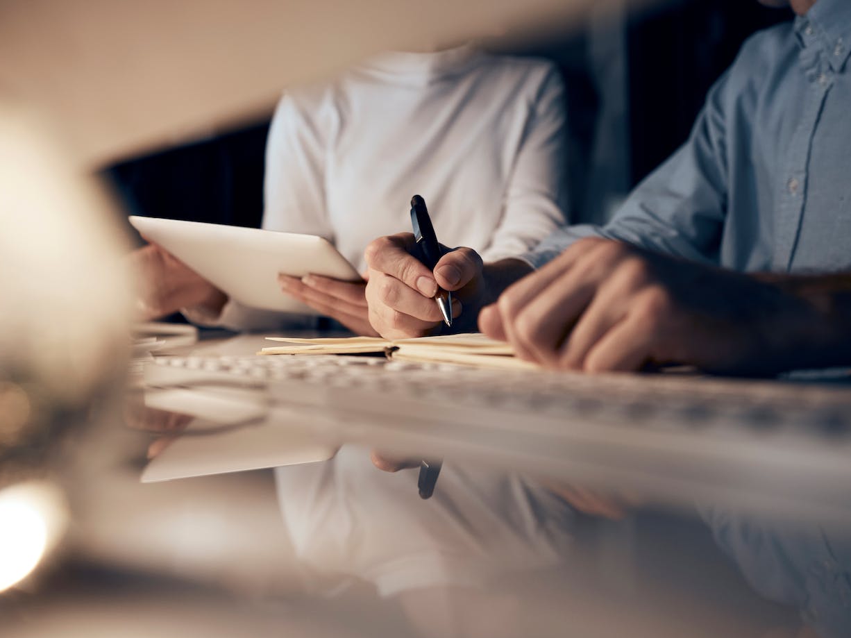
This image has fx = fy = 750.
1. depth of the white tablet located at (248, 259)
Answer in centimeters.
82.8
